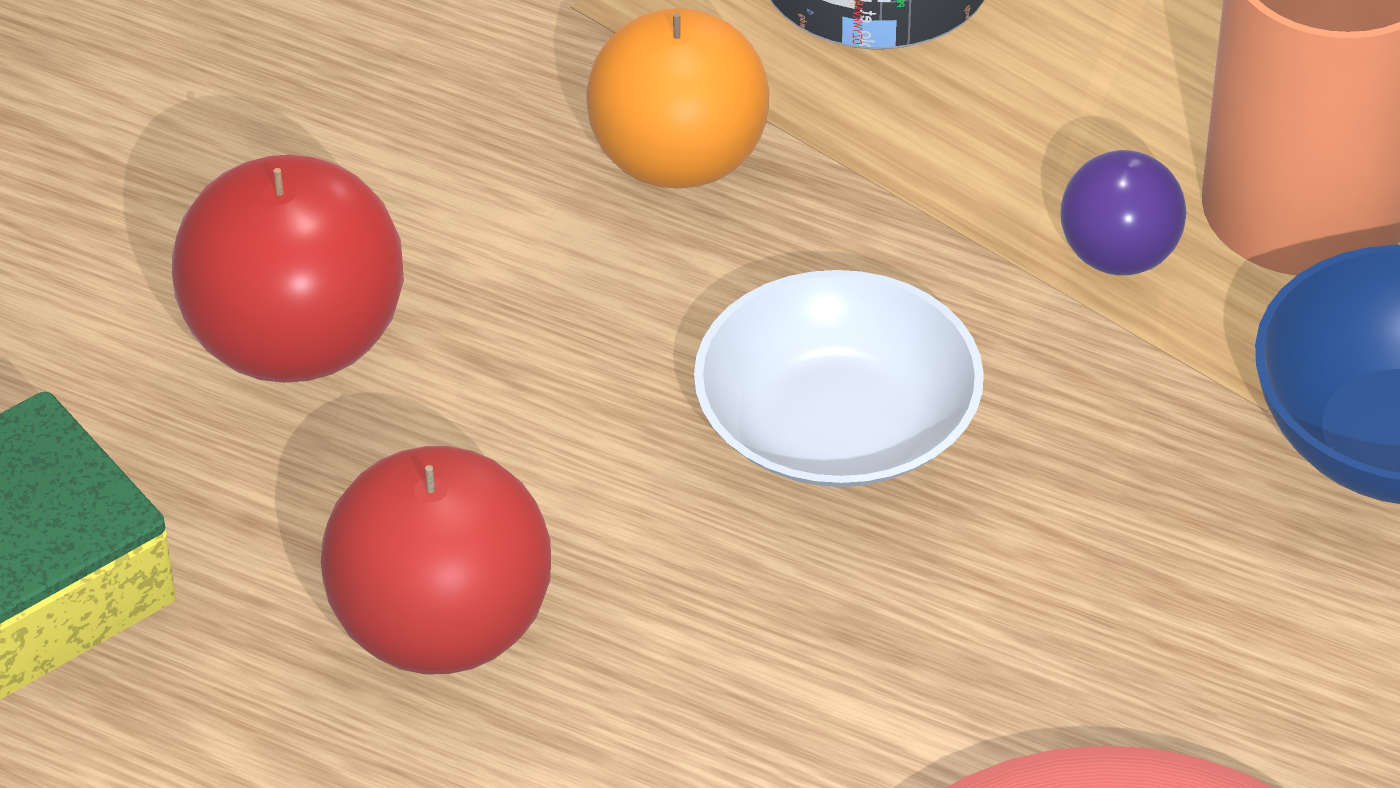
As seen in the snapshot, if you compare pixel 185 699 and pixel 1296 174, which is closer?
pixel 185 699

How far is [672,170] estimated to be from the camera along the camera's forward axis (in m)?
1.484

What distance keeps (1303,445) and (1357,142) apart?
0.115 meters

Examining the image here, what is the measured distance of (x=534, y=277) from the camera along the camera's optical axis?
58.47 inches

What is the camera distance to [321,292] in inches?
55.31

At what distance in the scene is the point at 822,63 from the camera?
155.6cm

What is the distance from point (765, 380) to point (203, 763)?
0.236m

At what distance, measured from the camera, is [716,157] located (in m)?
1.484

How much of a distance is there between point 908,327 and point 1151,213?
0.091m

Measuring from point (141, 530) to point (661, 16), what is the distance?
0.898 feet

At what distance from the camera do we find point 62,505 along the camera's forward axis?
1.362 m

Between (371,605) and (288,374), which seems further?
(288,374)

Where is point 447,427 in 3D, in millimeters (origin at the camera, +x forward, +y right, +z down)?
(1438, -84, 11)

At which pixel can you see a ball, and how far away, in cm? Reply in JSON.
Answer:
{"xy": [1123, 212], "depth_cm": 145.2}

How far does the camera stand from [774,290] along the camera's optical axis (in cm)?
145.1

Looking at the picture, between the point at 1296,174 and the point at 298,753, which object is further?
the point at 1296,174

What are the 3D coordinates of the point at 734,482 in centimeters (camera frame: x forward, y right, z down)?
(142.1, 1.1, 2.9)

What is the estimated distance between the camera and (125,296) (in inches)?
58.28
